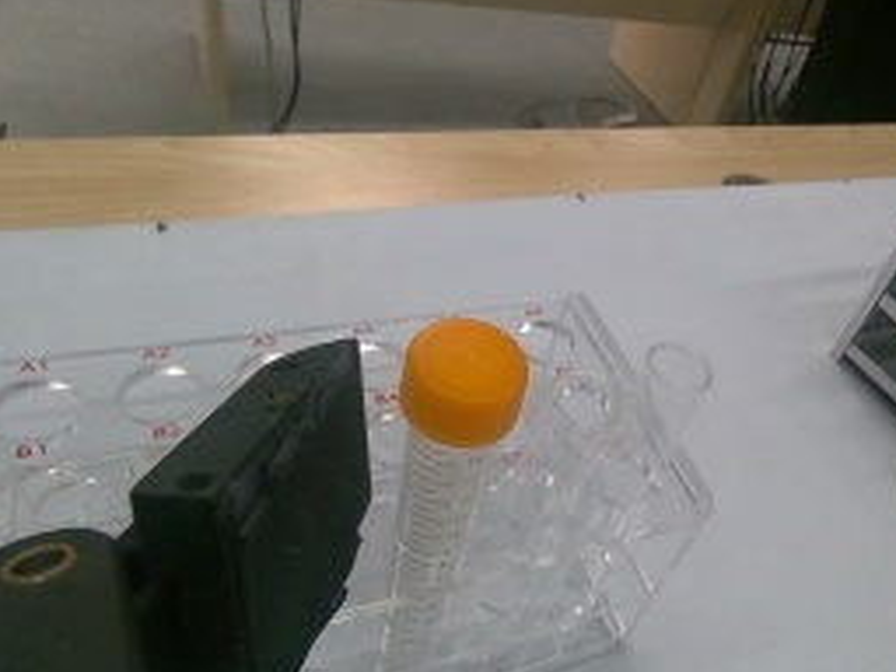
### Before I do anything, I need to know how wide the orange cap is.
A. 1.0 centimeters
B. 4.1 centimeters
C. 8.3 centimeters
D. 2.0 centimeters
D. 2.0 centimeters

